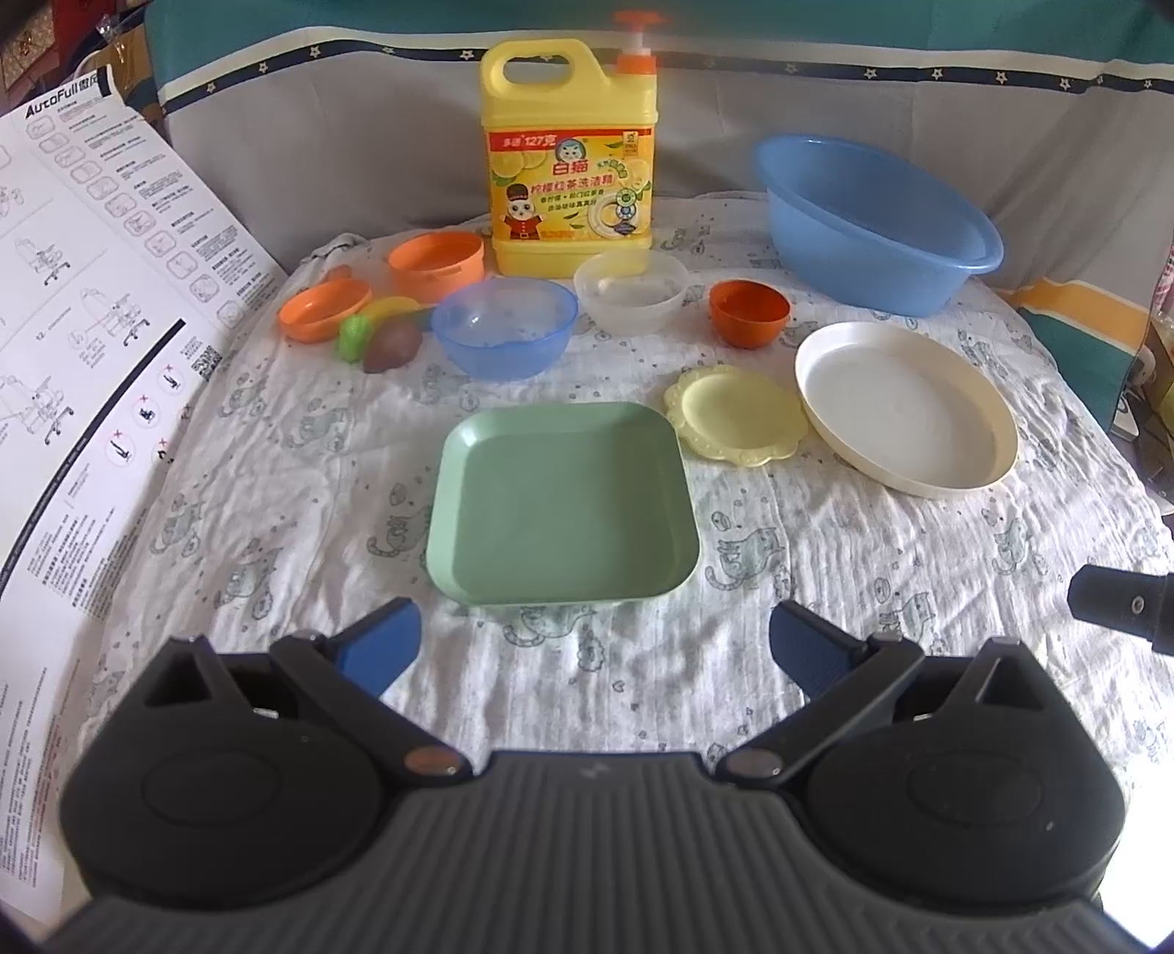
The green square plate at x=556, y=501 is placed, relative to the white round plate at x=890, y=398, to the left in this shot.
In the photo, the green square plate at x=556, y=501 appears, relative to the orange cup at x=739, y=323, more to the left.
Vertical direction in the photo, the green square plate at x=556, y=501 to the orange cup at x=739, y=323: up.
If the small blue bowl at x=503, y=329 were picked up and set down at the orange cup at x=739, y=323, it would have traveled across the image to the right.
The white round plate at x=890, y=398, compared to the yellow detergent jug at x=569, y=147, appears on the right side in the image.
The small blue bowl at x=503, y=329 is the target; the vertical direction the green square plate at x=556, y=501 needs to travel in the image is up.
